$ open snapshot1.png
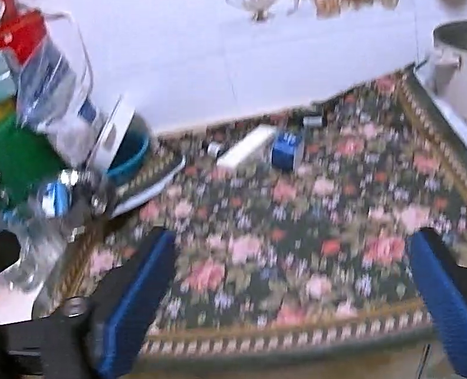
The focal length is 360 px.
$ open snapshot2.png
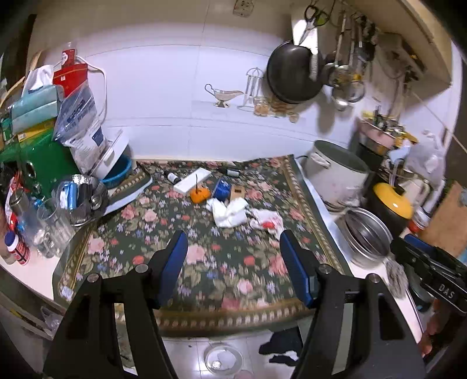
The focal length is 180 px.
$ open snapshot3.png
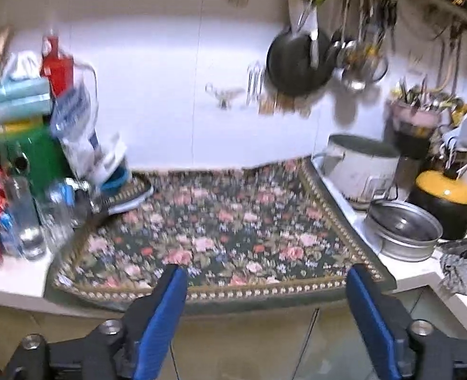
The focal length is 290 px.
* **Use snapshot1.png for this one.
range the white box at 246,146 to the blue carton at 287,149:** 5.7 inches
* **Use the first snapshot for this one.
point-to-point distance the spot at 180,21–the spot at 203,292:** 21.7 inches
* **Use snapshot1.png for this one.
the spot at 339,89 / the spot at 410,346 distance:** 23.4 inches
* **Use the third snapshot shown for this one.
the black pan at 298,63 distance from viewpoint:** 32.4 inches
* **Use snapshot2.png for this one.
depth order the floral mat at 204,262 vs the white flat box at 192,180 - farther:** the white flat box
